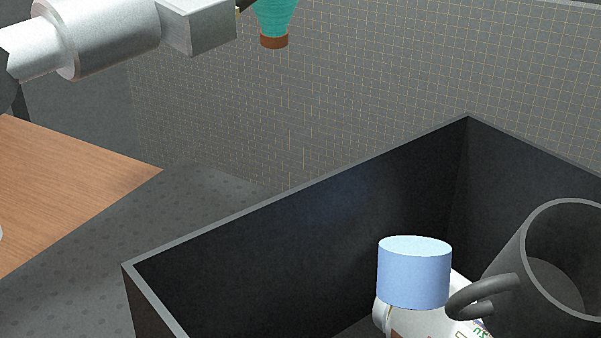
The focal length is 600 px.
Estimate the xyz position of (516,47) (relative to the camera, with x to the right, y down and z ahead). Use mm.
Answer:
(262, -148, 724)

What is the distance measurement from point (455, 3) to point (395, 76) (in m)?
0.13

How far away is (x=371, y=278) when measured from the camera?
501mm

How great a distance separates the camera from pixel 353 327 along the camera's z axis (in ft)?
1.68

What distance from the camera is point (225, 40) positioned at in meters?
0.49

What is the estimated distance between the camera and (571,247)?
1.294 feet

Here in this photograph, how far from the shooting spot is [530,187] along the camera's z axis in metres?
0.46

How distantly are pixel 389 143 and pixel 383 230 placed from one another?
419mm

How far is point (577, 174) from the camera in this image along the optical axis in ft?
1.38

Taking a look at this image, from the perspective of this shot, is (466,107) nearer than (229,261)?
No

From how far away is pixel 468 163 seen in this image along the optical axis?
1.637ft

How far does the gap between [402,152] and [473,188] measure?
0.09 meters

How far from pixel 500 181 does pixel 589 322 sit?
0.574ft

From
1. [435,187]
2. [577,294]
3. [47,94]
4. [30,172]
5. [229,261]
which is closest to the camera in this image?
[229,261]

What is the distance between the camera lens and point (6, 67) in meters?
0.41

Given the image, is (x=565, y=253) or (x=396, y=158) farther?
(x=396, y=158)

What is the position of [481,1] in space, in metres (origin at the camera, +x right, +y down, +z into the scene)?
(0.218, -0.202, 0.718)
